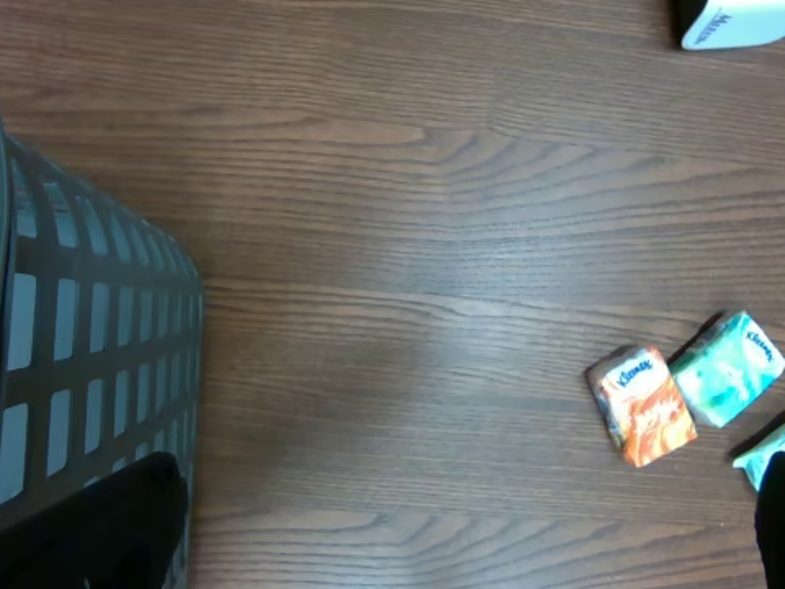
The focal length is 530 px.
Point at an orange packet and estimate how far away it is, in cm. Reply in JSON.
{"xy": [643, 408], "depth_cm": 37.5}
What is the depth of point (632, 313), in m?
0.407
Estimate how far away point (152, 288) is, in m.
0.252
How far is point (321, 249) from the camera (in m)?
0.387
